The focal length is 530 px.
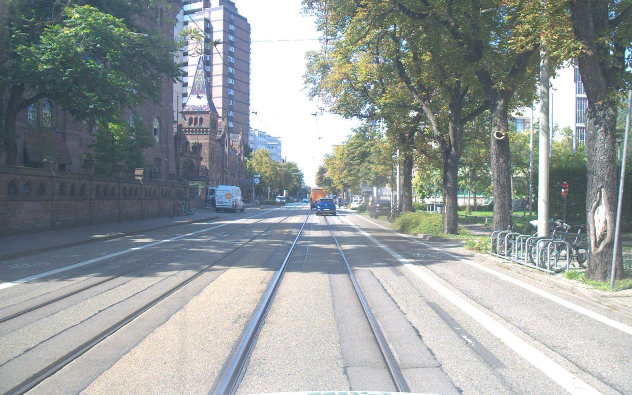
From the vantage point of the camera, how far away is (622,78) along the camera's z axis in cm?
1009

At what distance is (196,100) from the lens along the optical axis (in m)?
71.2

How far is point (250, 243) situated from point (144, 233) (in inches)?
302

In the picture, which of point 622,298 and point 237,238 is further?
point 237,238

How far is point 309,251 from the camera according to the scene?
1498 centimetres

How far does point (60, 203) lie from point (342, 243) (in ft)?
38.3

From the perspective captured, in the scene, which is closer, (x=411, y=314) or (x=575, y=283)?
(x=411, y=314)

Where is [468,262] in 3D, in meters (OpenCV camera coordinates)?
(3.68, 1.62, 13.30)

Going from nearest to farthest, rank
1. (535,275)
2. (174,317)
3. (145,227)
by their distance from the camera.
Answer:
(174,317) → (535,275) → (145,227)

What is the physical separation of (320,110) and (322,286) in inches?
916

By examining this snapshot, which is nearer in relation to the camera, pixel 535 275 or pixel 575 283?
pixel 575 283

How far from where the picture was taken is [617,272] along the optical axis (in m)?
9.50

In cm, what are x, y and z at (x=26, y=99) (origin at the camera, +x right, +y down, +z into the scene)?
(-1300, -399, 2342)

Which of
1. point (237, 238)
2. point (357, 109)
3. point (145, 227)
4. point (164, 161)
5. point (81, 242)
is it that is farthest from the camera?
point (164, 161)

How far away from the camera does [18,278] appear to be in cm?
976

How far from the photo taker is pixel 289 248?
15914mm

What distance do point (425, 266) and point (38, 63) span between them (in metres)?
15.2

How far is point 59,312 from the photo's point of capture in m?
6.74

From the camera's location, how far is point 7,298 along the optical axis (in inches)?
308

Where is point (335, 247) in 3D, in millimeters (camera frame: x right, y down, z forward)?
(434, 1549, 16362)

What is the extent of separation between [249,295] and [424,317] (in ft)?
9.31

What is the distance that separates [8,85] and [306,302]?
1725 centimetres

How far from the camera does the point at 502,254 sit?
14.6 m
